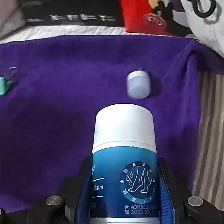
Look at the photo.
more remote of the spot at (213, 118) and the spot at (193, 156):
The spot at (213, 118).
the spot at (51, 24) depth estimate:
34.4 cm.
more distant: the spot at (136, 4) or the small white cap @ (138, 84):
The spot at (136, 4).
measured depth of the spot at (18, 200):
17.4 cm.
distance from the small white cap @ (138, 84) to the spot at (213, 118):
8.6 cm.
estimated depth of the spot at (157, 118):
19.4 cm.
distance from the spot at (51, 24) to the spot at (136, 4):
18.3 cm.
